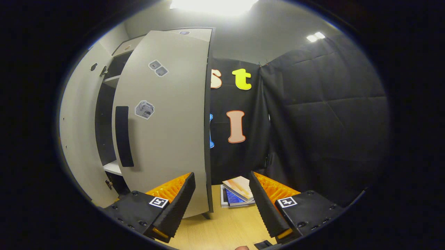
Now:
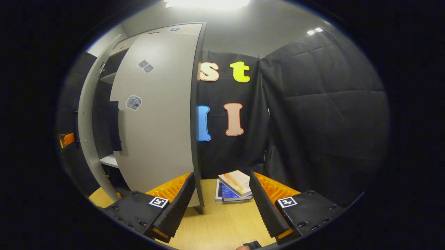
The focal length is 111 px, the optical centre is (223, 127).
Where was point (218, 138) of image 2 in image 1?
[220, 145]
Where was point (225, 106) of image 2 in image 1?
[227, 113]
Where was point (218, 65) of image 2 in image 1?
[220, 71]
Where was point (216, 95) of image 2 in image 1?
[218, 103]
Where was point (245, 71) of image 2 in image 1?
[247, 79]
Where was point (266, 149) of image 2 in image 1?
[266, 155]
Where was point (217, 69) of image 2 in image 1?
[219, 76]
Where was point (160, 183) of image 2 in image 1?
hidden
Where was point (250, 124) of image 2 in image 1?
[252, 131]
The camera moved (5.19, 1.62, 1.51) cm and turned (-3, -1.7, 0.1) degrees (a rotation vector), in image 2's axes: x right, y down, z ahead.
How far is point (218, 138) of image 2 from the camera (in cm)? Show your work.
Match in image 1: (220, 145)
Lens distortion: small
Without the rotation = (220, 145) rotated by (3, 1.7, -0.1) degrees = (223, 139)
Shift in x = 223 - 218 = 5 px, too small to triangulate
Depth by eye ~ 94.9 cm
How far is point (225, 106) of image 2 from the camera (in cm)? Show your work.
Match in image 1: (227, 113)
Lens distortion: small
Without the rotation = (227, 113) rotated by (3, 1.7, -0.1) degrees = (230, 107)
Shift in x = 230 - 225 = 5 px, too small to triangulate
Depth by eye ~ 95.8 cm
